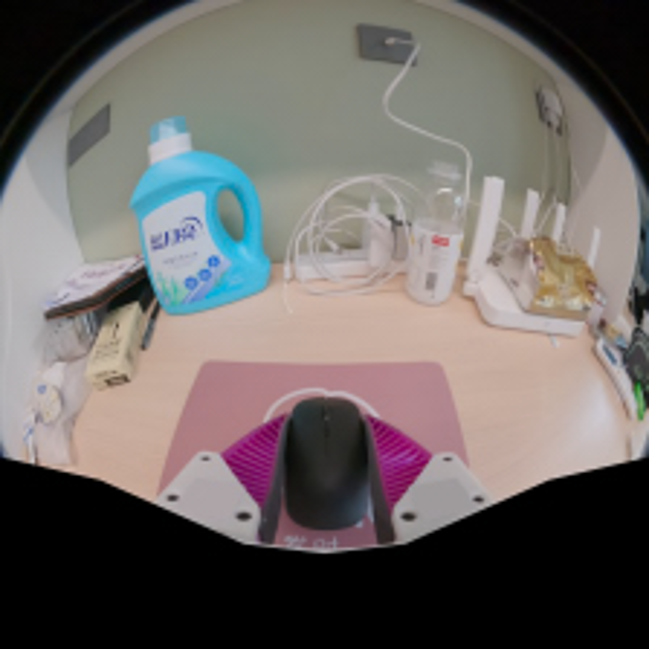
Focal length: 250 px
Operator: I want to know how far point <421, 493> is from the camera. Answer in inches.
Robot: 3 in
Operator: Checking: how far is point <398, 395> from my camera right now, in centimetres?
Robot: 22 cm
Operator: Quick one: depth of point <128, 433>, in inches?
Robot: 7 in
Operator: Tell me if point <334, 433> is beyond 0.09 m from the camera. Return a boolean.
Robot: True
